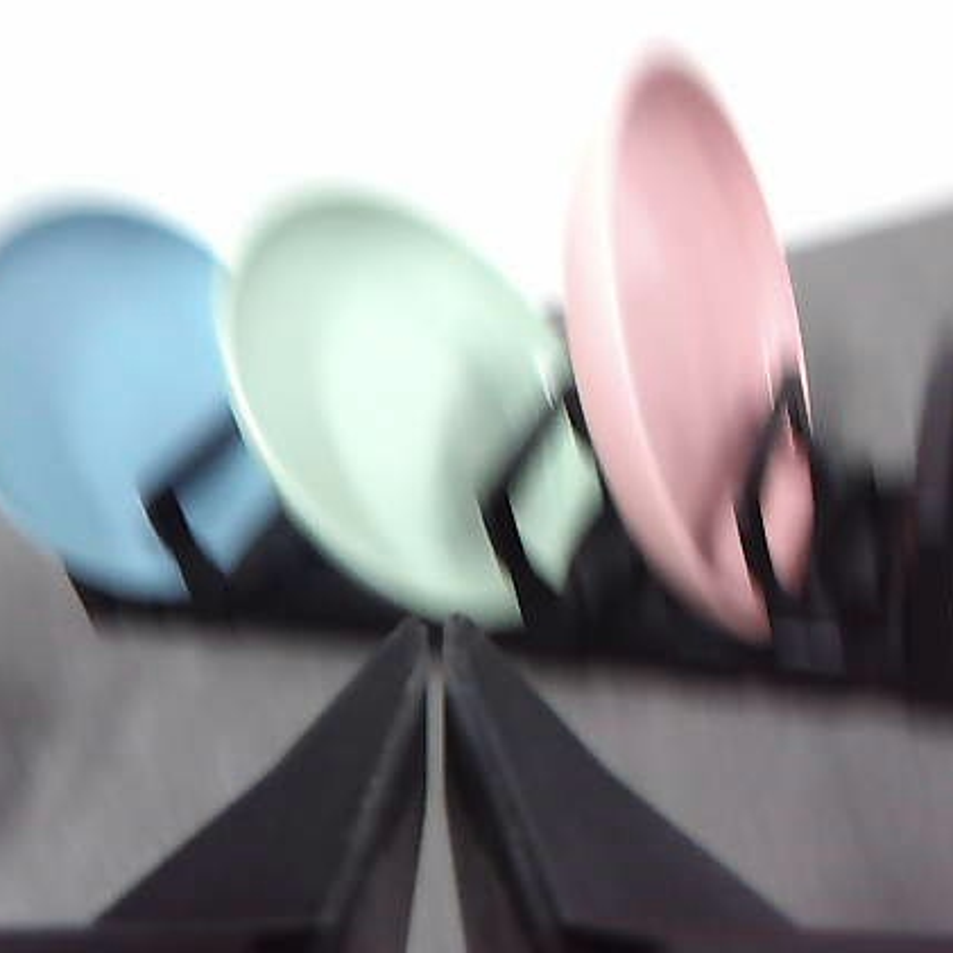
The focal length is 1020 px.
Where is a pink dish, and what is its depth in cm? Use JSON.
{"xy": [680, 295], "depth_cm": 40.1}
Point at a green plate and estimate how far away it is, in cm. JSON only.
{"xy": [390, 363], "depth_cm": 46.2}
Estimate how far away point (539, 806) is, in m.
0.081
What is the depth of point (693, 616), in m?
0.370
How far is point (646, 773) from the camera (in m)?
0.350
